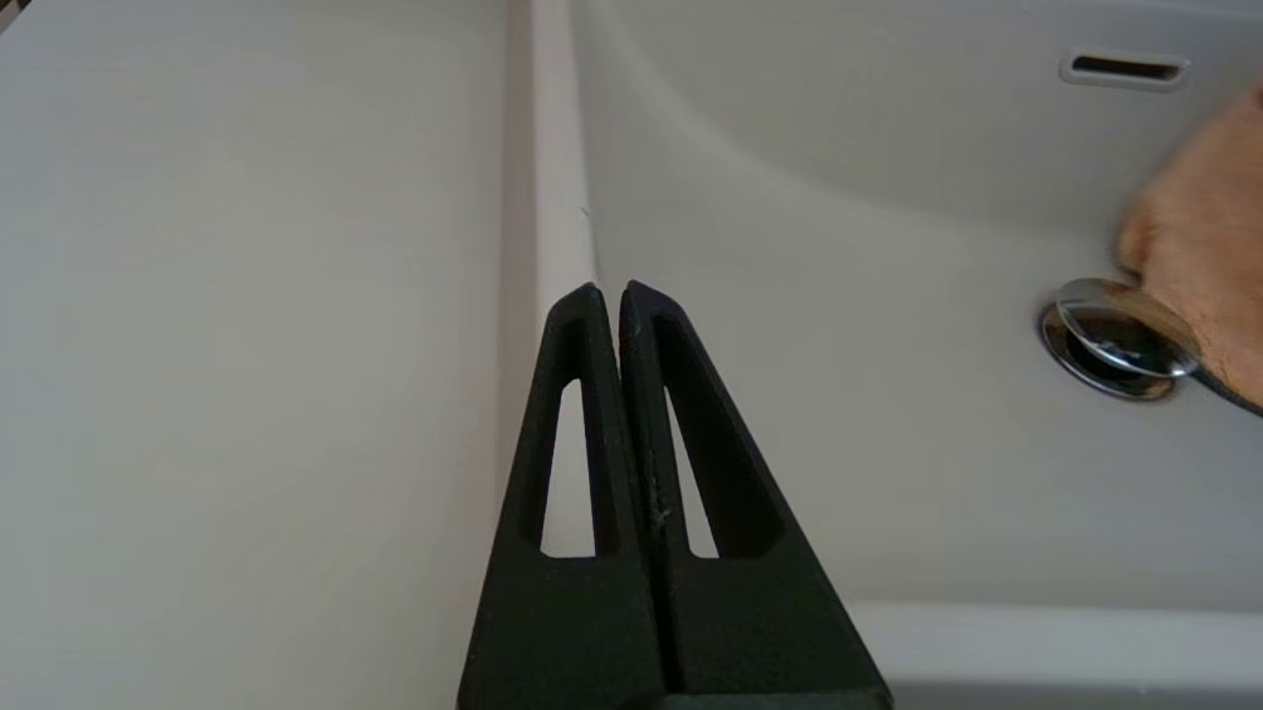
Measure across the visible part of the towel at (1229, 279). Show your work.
Actual span ≈ 14.9 cm
Edge pixels: (1229, 104), (1229, 396)
Span in the image = 396 - 104 = 292 px
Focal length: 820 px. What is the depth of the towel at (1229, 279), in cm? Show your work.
Distance from the camera = focal length * actual span / span in the image = 820 * 14.9 / 292 = 41.8 cm
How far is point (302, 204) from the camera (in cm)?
30.3
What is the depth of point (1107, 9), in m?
0.391
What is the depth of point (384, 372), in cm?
25.5
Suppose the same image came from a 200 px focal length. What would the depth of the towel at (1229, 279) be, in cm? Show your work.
Distance from the camera = focal length * actual span / span in the image = 200 * 14.9 / 292 = 10.2 cm
